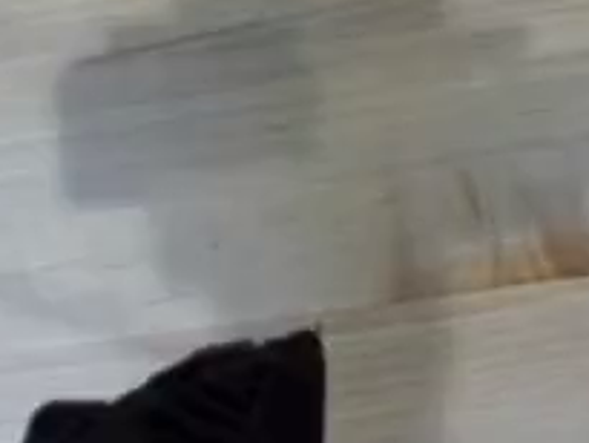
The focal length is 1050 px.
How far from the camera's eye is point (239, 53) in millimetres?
320

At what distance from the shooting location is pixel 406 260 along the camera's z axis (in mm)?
350

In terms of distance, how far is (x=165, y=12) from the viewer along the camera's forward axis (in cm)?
31.3

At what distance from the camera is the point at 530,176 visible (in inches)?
13.61

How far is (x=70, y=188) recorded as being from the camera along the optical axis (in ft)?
1.074

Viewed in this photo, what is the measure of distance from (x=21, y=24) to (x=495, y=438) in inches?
8.51

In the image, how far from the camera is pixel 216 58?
1.050ft

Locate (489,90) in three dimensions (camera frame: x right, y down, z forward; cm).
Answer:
(6.2, -4.1, 33.4)

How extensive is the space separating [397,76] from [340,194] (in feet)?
0.137

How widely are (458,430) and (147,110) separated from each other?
0.160 metres

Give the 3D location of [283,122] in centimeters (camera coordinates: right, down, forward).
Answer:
(-0.3, -3.1, 32.9)

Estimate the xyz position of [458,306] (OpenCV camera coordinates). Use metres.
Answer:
(0.057, 0.029, 0.358)

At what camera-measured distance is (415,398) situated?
0.368m

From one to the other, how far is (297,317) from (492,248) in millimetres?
70

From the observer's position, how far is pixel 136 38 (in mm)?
315

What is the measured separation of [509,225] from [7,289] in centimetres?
16.6

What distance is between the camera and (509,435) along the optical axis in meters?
0.379

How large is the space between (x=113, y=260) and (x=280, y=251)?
0.176 feet
